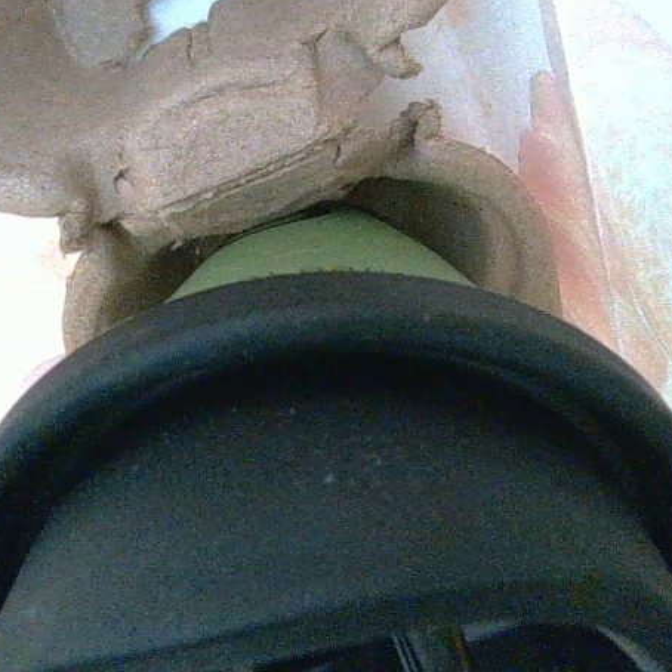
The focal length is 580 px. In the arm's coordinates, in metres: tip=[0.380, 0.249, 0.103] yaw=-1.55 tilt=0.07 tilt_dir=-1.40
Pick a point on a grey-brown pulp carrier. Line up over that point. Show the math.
Grey-brown pulp carrier: pixel (234, 126)
Going straight down, the gripper lands at: (317, 306)
Error right in the picture ≈ -0.016 m
Error up in the picture ≈ 0.058 m
Picture right, in the arm's axes = (cos(yaw), sin(yaw)) = (cos(-1.55), sin(-1.55)) = (0.021, -1.000)
Picture up, in the arm's axes = (-sin(yaw), cos(yaw)) = (1.000, 0.021)
Move = error right × picture right + error up × picture up = -0.016 × (0.021, -1.000) + 0.058 × (1.000, 0.021) = (0.058, 0.017) m
Goal = tip + move = (0.380, 0.249) + (0.058, 0.017) = (0.438, 0.266) m
Length of the move = √(0.058² + 0.017²) = 0.060 m
Lined up before moving (within 0.02 m)? 0.060 ≥ 0.02, so no
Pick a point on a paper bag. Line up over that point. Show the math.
Paper bag: pixel (650, 215)
Going straight down, the gripper lands at: (317, 306)
Error right in the picture ≈ 0.095 m
Error up in the picture ≈ 0.026 m
Picture right, in the arm's axes = (cos(yaw), sin(yaw)) = (cos(-1.55), sin(-1.55)) = (0.021, -1.000)
Picture up, in the arm's axes = (-sin(yaw), cos(yaw)) = (1.000, 0.021)
Move = error right × picture right + error up × picture up = 0.095 × (0.021, -1.000) + 0.026 × (1.000, 0.021) = (0.028, -0.094) m
Goal = tip + move = (0.380, 0.249) + (0.028, -0.094) = (0.408, 0.155) m
Length of the move = √(0.028² + (-0.094)²) = 0.098 m
Lined up before moving (within 0.02 m)? 0.098 ≥ 0.02, so no
